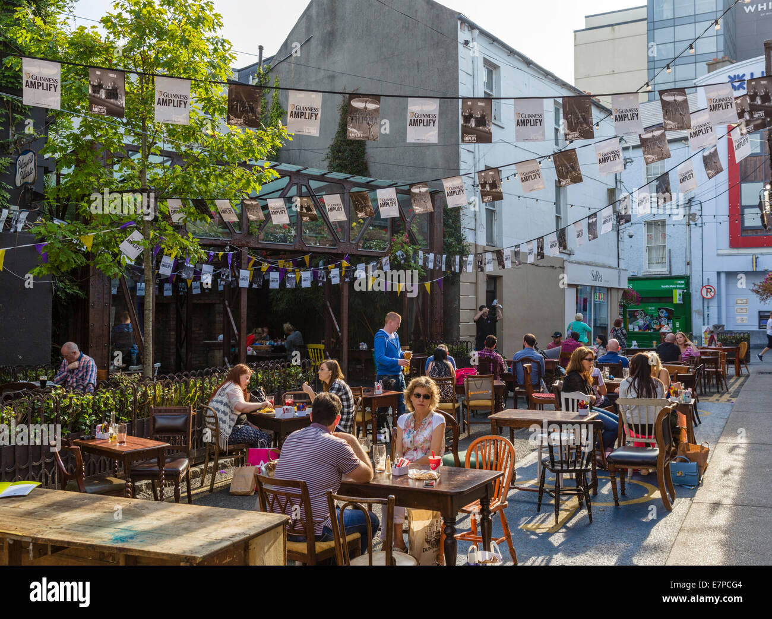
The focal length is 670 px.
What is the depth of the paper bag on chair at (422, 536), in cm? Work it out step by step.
Edge pixels: (423, 509), (423, 565)
Actual size: about 39.6 cm
Size in the image = 565 - 509 = 56 px
Depth = focal length * actual size / size in the image = 670 * 39.6 / 56 = 473.8 cm
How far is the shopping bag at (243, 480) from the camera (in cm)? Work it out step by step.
Edge pixels: (244, 466), (244, 495)
Actual size: about 32.2 cm
Size in the image = 495 - 466 = 29 px
Depth = focal length * actual size / size in the image = 670 * 32.2 / 29 = 743.9 cm
